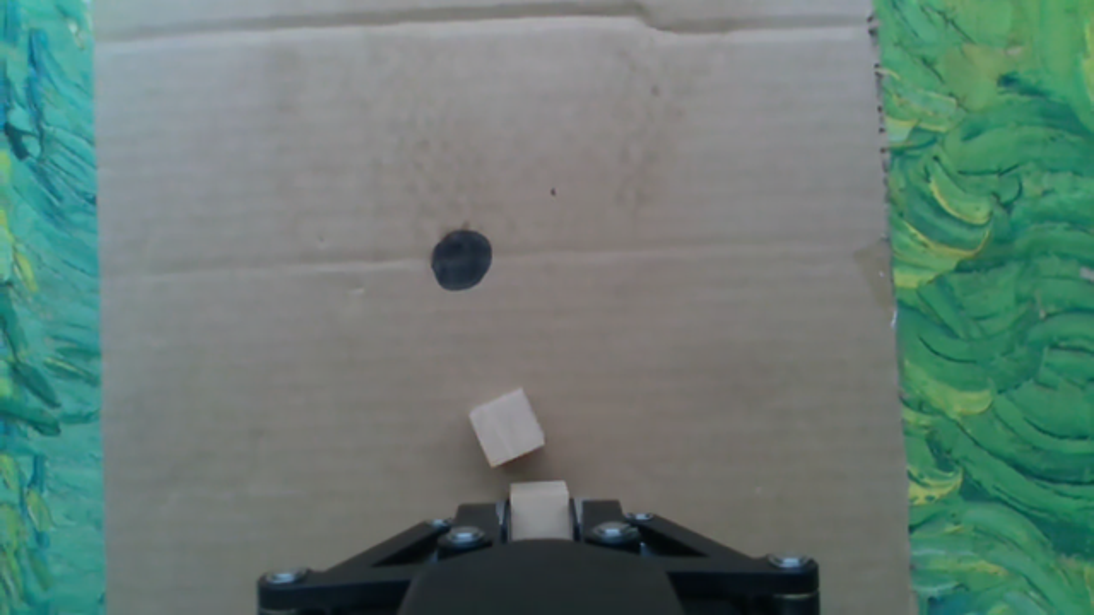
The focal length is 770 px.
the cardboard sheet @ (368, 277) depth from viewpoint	28 cm
